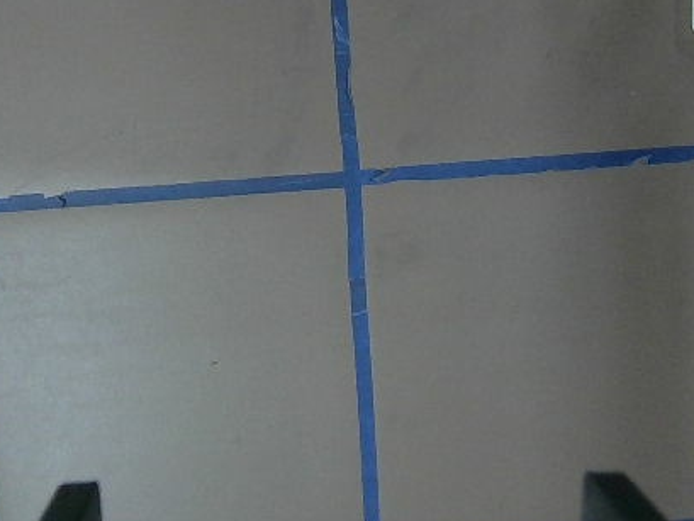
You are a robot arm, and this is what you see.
Is the gap between the camera and point column 569, row 255 smaller than 230 mm? Reply YES or NO.

NO

Quick one: depth of point column 603, row 189? Answer in a sentence.

It's about 498 mm away.

How far away does point column 572, row 428 sit from the point where this was shot? Answer in a sentence.

The camera is 521 mm from point column 572, row 428.

